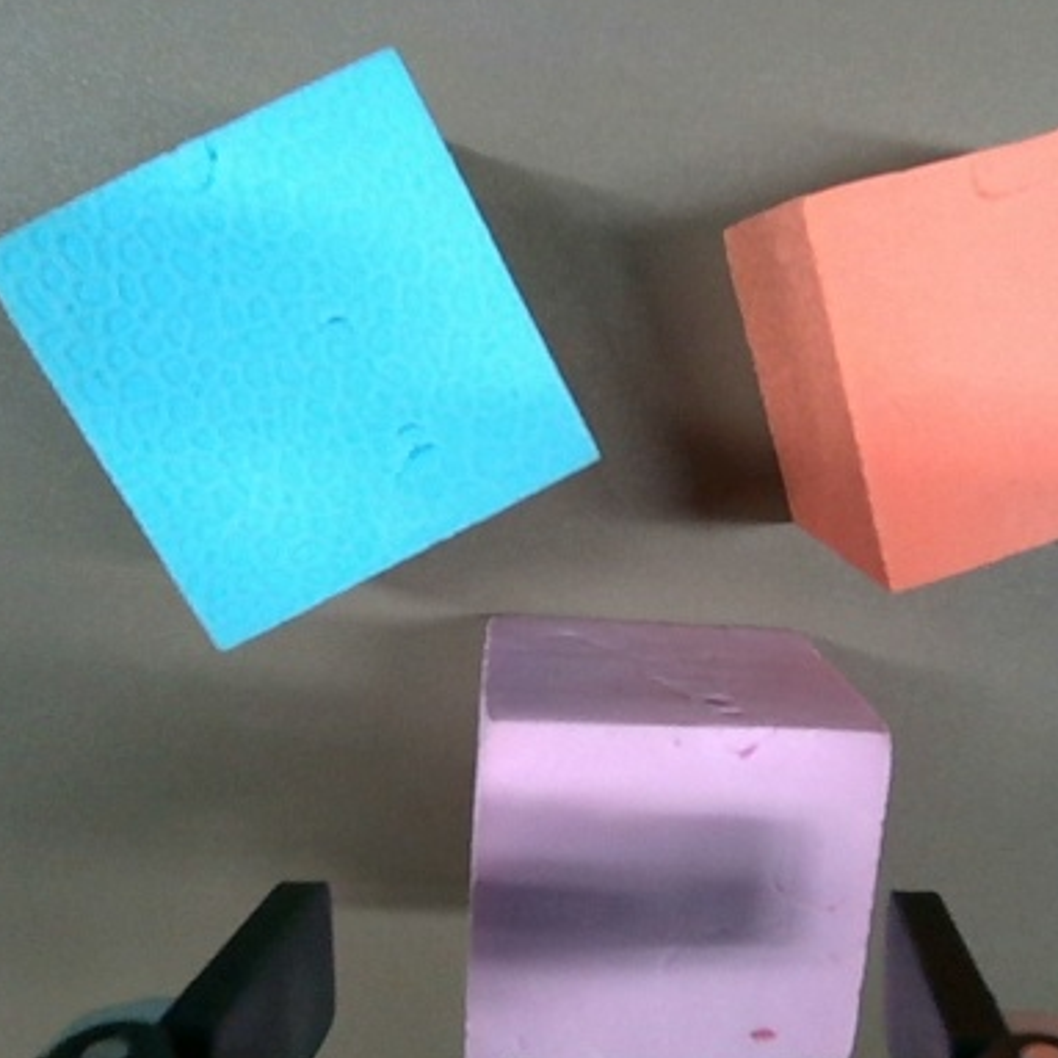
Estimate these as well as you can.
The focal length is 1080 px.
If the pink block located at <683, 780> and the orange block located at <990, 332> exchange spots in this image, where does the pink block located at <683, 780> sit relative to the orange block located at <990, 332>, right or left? right
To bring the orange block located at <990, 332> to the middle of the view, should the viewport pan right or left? right
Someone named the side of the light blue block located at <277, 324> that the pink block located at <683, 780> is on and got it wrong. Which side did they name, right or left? left
